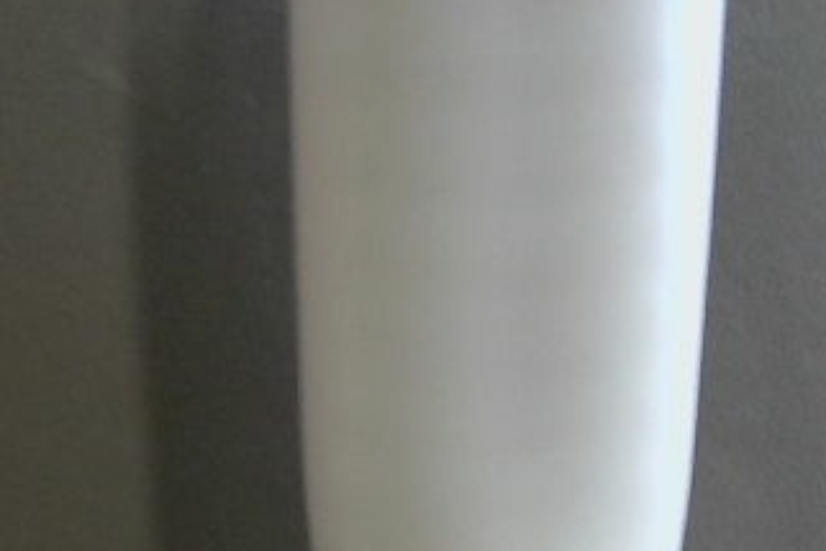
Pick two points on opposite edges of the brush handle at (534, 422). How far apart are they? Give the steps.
Real size: about 3.8 cm
Endpoints: (303, 422), (691, 422)
Size in the image = 691 - 303 = 388 px
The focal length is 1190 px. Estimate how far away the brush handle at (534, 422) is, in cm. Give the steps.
Distance = focal length * real size / size in the image = 1190 * 3.8 / 388 = 11.7 cm
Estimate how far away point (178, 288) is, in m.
0.179
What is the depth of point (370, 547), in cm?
11.1
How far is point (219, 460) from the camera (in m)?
0.182
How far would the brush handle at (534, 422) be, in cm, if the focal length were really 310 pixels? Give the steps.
Distance = focal length * real size / size in the image = 310 * 3.8 / 388 = 3.0 cm
